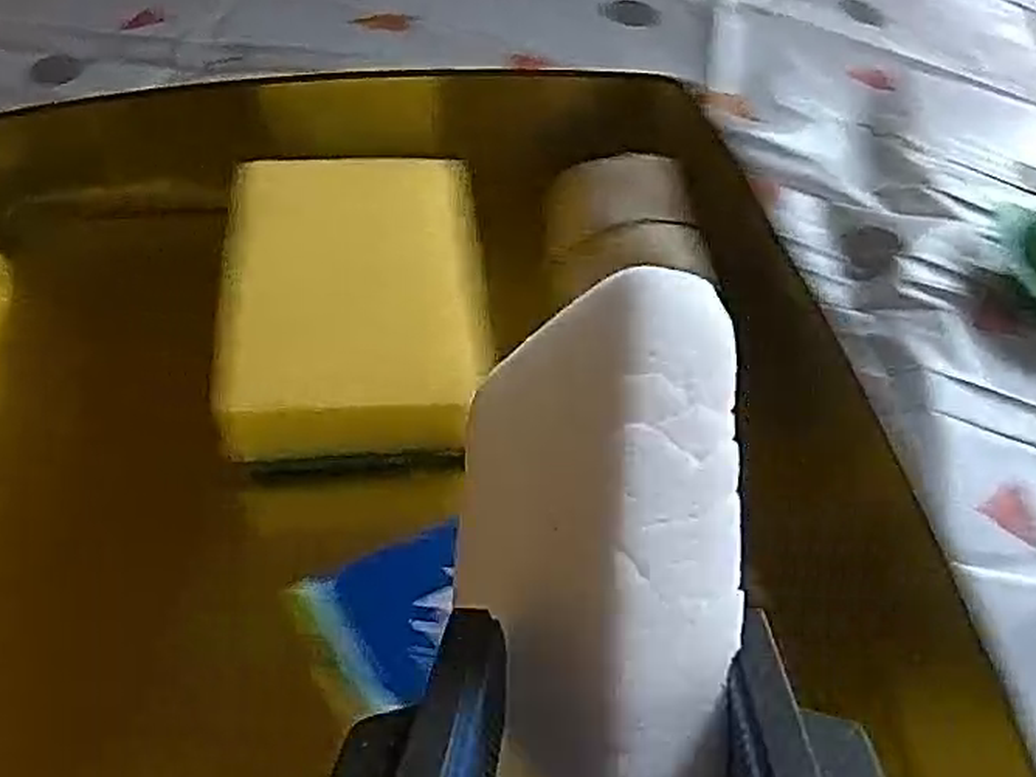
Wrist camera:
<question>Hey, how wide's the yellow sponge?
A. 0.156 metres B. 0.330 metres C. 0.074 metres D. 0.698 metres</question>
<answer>C</answer>
